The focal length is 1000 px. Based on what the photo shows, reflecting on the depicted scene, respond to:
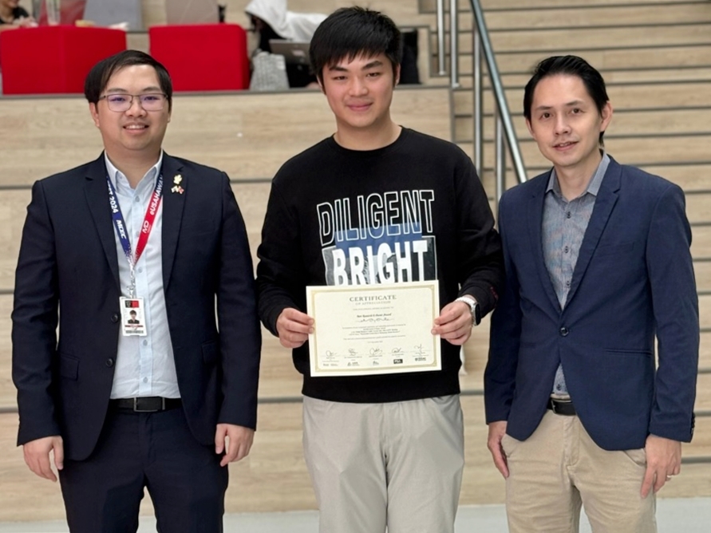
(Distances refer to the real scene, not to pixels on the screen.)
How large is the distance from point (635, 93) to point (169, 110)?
14.0 feet

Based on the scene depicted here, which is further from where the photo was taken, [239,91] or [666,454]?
[239,91]

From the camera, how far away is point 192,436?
85.9 inches

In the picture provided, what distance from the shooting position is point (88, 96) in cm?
224

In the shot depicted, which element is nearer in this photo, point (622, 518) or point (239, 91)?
point (622, 518)

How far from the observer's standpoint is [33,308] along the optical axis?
2166mm

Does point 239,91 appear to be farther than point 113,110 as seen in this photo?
Yes

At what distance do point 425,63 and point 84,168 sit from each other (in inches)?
148

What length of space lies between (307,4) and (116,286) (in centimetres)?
507

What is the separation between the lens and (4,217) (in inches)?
178

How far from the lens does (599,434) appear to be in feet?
6.73

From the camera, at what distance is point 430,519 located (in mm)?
2125

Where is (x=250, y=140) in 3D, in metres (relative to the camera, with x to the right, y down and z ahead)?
(-0.53, -0.64, 5.04)

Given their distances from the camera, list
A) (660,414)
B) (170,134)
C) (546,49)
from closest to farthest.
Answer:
1. (660,414)
2. (170,134)
3. (546,49)

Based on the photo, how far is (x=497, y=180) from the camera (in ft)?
13.8

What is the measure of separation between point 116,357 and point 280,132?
3.03 m

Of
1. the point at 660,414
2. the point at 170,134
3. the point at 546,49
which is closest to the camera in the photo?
the point at 660,414

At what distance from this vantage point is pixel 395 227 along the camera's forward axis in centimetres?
213

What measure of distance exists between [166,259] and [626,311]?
38.7 inches

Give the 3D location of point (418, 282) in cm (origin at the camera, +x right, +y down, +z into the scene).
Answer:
(13, 3, 205)

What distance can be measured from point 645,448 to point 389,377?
1.80 ft

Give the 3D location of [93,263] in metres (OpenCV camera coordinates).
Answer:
(-0.56, -0.01, 2.15)

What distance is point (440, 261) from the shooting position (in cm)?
217
